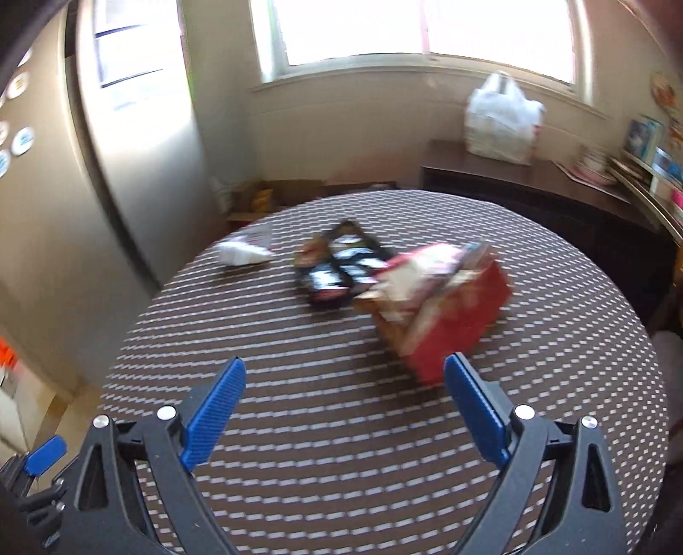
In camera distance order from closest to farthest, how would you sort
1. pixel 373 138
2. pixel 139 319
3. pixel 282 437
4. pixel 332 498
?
pixel 332 498 < pixel 282 437 < pixel 139 319 < pixel 373 138

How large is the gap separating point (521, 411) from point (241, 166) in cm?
153.4

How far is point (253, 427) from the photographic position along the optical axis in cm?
14.3

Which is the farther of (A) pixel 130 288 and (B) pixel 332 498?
(A) pixel 130 288

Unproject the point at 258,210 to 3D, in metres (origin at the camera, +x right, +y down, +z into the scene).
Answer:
(-0.429, -0.374, 1.220)

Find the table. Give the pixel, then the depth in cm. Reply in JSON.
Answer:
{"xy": [299, 427], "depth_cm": 14.3}

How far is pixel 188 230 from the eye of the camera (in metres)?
0.895

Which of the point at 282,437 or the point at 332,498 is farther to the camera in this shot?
the point at 282,437

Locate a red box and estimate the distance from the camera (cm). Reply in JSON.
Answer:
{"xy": [453, 316], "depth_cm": 14.8}

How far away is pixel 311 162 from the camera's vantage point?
1162 mm

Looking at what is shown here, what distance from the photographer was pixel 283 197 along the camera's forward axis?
1.350 meters

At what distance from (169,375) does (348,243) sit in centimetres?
19.9

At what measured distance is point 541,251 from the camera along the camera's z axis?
0.242 metres

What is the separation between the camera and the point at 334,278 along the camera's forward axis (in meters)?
0.213

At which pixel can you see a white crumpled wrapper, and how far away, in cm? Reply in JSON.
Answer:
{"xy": [243, 253], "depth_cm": 25.9}

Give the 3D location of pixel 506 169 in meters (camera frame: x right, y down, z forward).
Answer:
(0.492, -0.349, 0.623)

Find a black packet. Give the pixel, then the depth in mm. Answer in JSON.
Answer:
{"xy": [342, 267], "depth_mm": 217}

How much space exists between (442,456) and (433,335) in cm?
7.4

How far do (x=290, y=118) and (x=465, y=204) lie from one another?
3.444ft

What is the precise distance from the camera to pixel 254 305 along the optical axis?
225 millimetres

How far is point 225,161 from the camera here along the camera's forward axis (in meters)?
1.270
